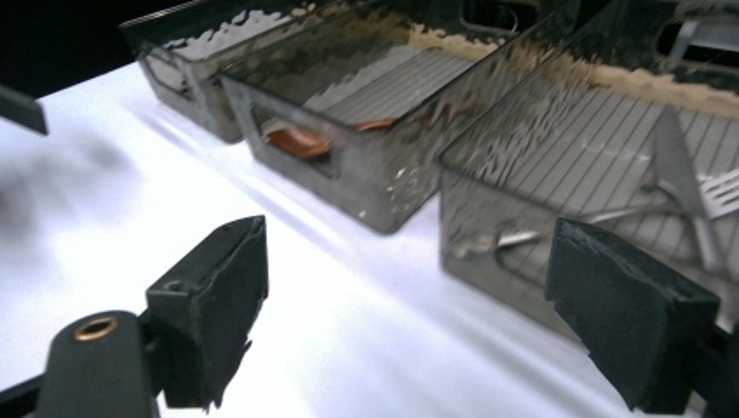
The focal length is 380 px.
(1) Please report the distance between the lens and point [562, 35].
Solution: 0.305 metres
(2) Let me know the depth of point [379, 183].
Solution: 0.209 metres
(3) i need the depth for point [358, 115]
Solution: 0.341 metres
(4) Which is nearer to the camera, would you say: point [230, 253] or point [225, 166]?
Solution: point [230, 253]
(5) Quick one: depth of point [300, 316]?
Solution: 0.205 metres
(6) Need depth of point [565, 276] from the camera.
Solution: 0.089 metres
